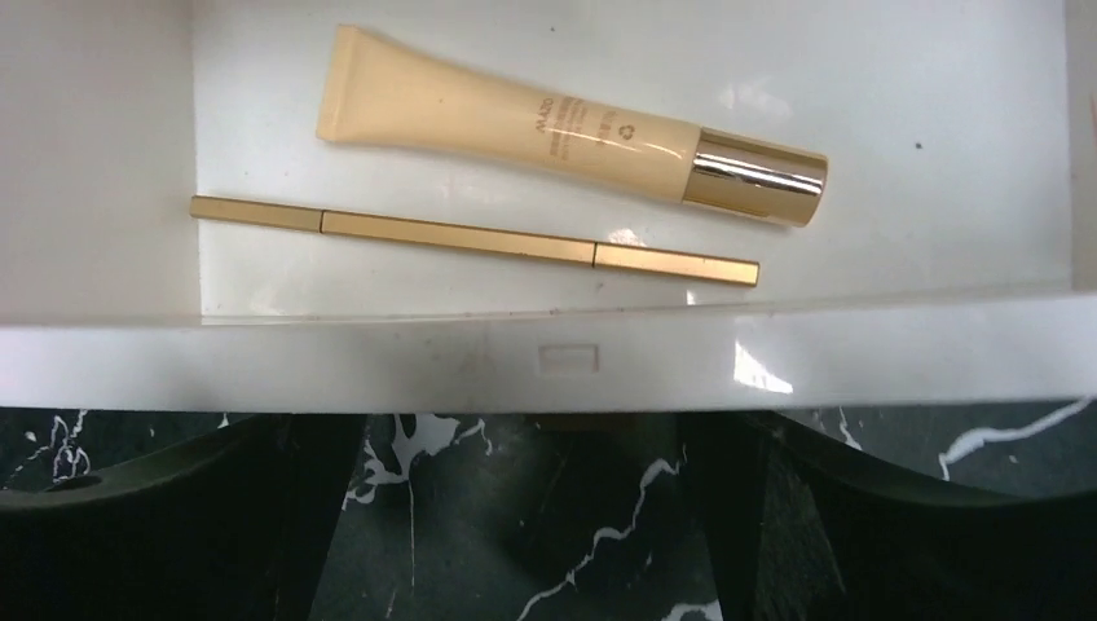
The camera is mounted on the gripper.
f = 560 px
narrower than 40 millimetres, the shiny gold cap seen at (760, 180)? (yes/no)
Yes
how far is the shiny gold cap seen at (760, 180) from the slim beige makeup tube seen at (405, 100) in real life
Approximately 91 millimetres
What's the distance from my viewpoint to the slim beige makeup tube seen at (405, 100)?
Approximately 145 millimetres
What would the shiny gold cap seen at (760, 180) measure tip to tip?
Approximately 30 millimetres
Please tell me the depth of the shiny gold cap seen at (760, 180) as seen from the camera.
Approximately 132 millimetres
